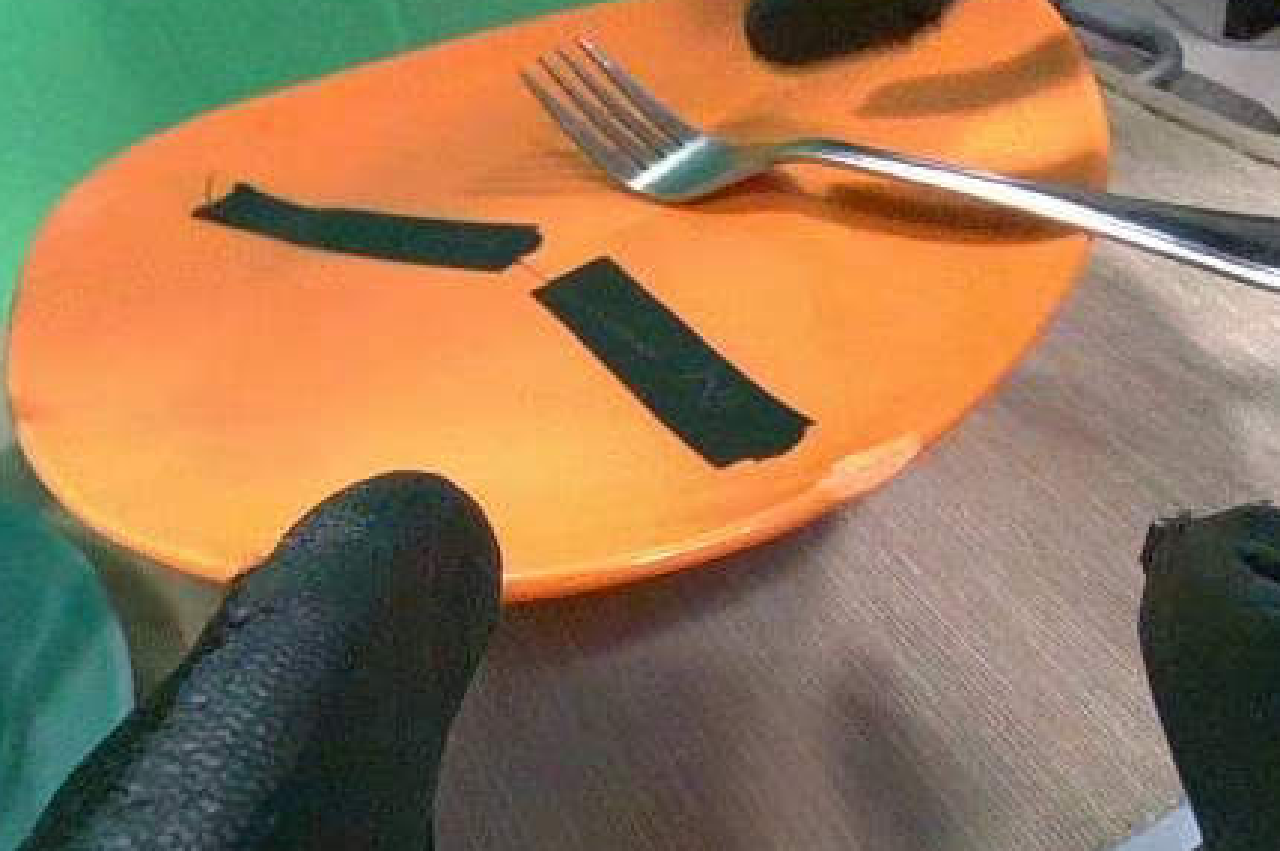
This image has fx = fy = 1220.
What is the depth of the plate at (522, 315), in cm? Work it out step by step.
Real size: about 18.9 cm
Edge pixels: (23, 445), (1107, 165)
Size in pixels = sqrt((1107 - 23)^2 + (445 - 165)^2) = 1120 px
Distance = focal length * real size / size in pixels = 1220 * 18.9 / 1120 = 20.6 cm
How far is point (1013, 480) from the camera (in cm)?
25.2
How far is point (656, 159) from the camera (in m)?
0.26
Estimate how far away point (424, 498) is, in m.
0.09
